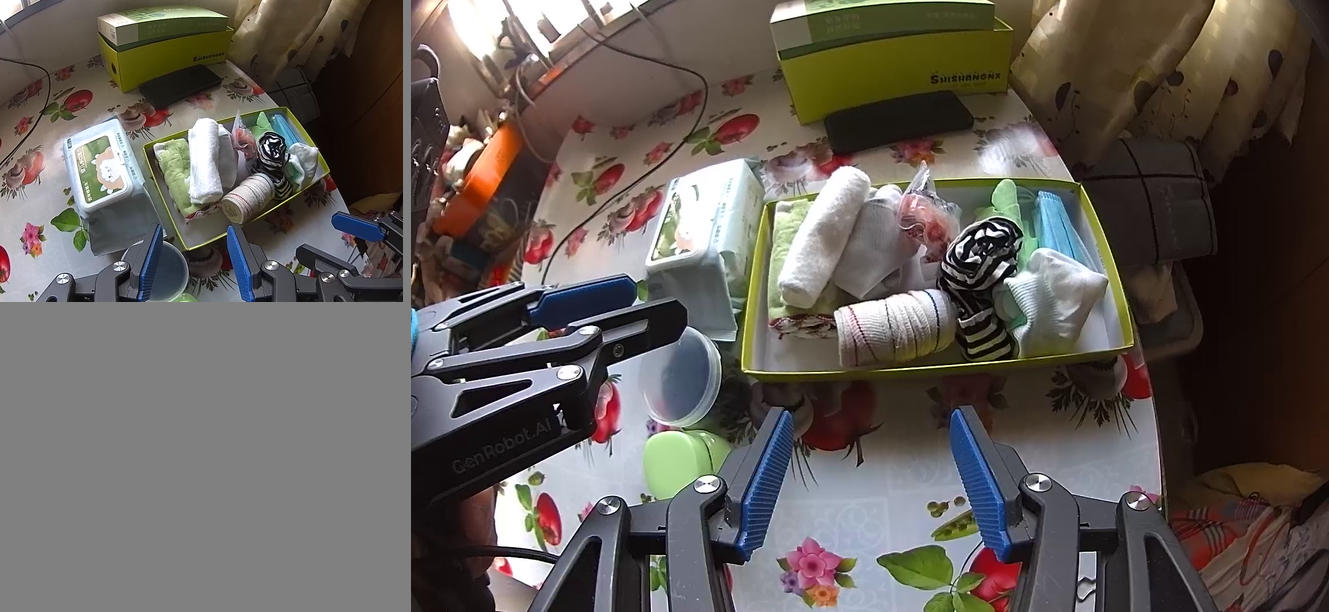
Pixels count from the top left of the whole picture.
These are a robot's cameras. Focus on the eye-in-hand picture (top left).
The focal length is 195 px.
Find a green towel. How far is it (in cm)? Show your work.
Location: (174, 170)
Edge pixels: (168, 140), (194, 212)
Apparent span = sqrt((194 - 168)^2 + (212 - 140)^2) = 77 px
Actual span ≈ 10.0 cm
Depth = focal length * actual span / apparent span = 195 * 10.0 / 77 = 25.3 cm
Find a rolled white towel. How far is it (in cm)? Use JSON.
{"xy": [204, 160], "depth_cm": 21.7}
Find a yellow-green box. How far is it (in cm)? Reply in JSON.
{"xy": [169, 56], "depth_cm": 33.0}
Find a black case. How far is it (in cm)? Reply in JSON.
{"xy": [182, 85], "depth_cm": 35.8}
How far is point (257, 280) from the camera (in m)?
0.07
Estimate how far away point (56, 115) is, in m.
0.31
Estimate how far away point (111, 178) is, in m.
0.20
